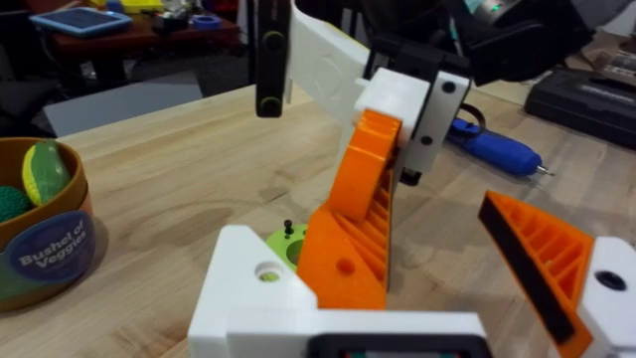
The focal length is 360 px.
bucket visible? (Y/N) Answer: Y.
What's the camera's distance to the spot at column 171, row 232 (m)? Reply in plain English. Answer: Its depth is about 0.382 metres.
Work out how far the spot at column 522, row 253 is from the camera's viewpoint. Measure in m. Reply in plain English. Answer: Close to 0.118 metres.
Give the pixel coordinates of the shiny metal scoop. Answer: This image doesn't seem to have a shiny metal scoop in it.
